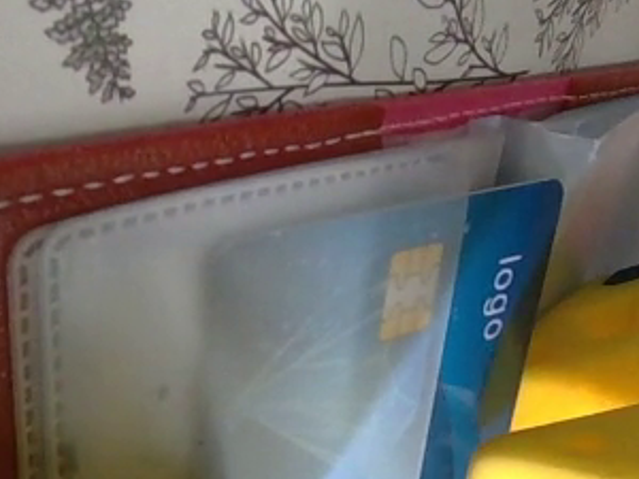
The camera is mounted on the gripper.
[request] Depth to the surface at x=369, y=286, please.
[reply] Roughly 9.2 cm from the viewpoint.
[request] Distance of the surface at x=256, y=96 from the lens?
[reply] The surface at x=256, y=96 sits about 8.1 cm away.
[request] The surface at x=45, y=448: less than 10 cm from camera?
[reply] Yes
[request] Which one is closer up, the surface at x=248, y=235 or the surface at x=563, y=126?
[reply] It looks like the surface at x=248, y=235 is nearer.
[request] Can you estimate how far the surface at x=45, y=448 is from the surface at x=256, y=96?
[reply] Estimated: 3.8 cm.
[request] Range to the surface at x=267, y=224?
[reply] The surface at x=267, y=224 sits about 8.0 cm away.
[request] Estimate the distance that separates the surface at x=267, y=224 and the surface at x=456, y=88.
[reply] Around 3.8 cm.
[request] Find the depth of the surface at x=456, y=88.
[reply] Roughly 10.7 cm from the viewpoint.
